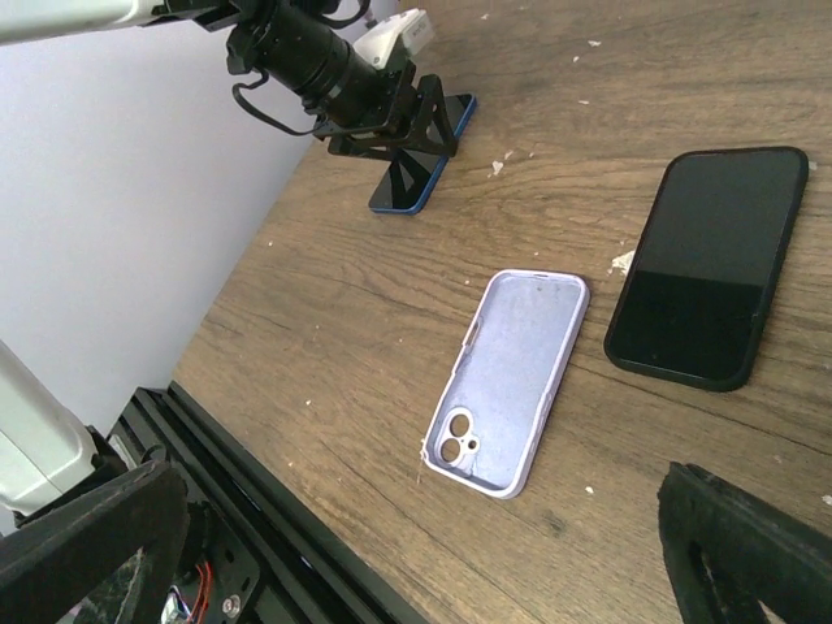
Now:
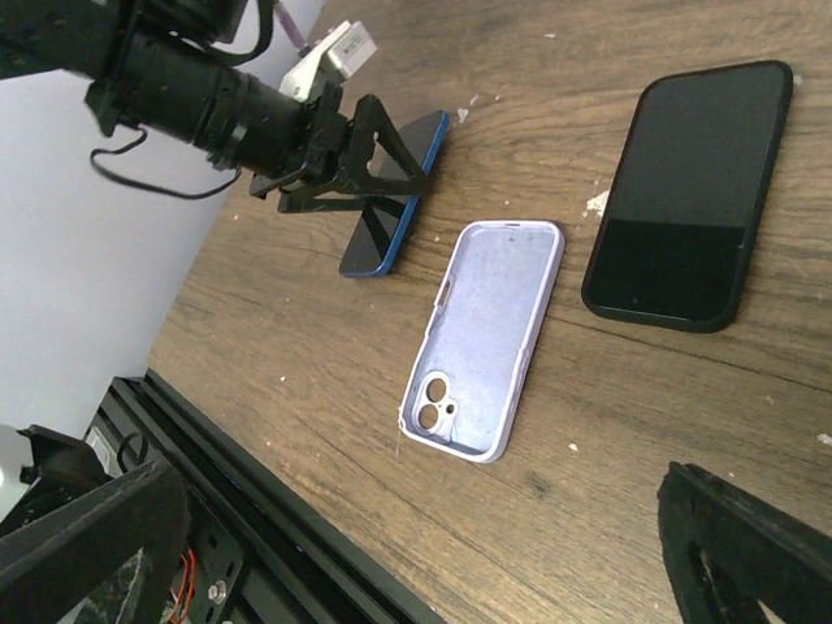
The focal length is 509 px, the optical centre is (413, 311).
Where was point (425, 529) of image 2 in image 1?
[442, 559]
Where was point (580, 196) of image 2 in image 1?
[606, 254]
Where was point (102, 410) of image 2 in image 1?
[123, 418]
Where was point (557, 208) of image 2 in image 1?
[583, 263]
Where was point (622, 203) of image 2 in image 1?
[646, 264]
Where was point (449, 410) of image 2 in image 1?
[471, 445]
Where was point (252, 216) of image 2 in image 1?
[286, 244]
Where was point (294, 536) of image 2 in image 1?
[310, 556]
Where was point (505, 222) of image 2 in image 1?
[533, 273]
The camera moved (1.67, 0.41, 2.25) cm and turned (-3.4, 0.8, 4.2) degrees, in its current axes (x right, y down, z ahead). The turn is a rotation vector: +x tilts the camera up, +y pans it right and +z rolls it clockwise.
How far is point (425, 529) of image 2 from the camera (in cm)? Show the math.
Same point in image 1: (442, 559)
Lens distortion: small
Corrected for the turn = (442, 559) rotated by (3.4, -0.8, -4.2) degrees = (451, 520)
Shift in x = 451 - 425 = 26 px
Pixels from centre = 451 - 413 = 38 px
Depth = (focal length * move right - pixels from centre * move ahead) / shift = (509 * 1.67 - 38 * 2.25) / 26 = (850.03 - 85.5) / 26 = 764.53 / 26 = 29.4 cm
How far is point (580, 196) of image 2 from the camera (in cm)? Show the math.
Same point in image 1: (606, 254)
Lens distortion: small
Corrected for the turn = (606, 254) rotated by (3.4, -0.8, -4.2) degrees = (594, 210)
Shift in x = 594 - 580 = 14 px
Pixels from centre = 594 - 413 = 181 px
Depth = (focal length * move right - pixels from centre * move ahead) / shift = (509 * 1.67 - 181 * 2.25) / 14 = (850.03 - 407.25) / 14 = 442.78 / 14 = 31.6 cm
